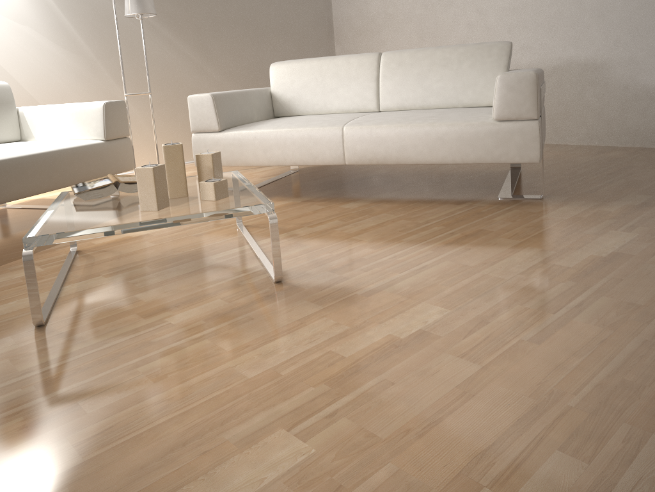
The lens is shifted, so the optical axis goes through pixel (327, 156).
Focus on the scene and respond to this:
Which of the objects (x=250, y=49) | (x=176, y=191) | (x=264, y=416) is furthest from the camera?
(x=250, y=49)

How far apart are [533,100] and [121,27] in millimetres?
3125

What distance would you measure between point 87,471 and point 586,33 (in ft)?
12.8

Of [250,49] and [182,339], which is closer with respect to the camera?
[182,339]

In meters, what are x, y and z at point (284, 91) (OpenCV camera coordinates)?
(-0.27, -0.40, 3.46)

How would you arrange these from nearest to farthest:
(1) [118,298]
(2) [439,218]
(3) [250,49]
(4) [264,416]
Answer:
(4) [264,416] < (1) [118,298] < (2) [439,218] < (3) [250,49]

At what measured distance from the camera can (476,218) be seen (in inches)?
90.5

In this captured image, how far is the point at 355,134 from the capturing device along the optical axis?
105 inches

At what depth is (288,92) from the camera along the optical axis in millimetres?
3449

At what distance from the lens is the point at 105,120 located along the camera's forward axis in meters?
2.93

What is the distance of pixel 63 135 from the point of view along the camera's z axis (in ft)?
9.95

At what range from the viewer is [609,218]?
7.04 ft

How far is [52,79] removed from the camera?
389 centimetres

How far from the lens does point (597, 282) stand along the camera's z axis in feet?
5.10

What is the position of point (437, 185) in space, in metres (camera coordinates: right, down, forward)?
(0.59, 0.16, 3.00)

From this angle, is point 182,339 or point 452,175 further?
point 452,175

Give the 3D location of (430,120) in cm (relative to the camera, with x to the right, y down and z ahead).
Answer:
(47, -17, 257)

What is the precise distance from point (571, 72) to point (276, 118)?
2178 millimetres

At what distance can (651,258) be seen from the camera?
1.70 metres

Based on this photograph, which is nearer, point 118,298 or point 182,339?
point 182,339

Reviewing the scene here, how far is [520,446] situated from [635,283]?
816mm

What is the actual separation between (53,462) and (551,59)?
3.94 metres

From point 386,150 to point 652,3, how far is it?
221cm
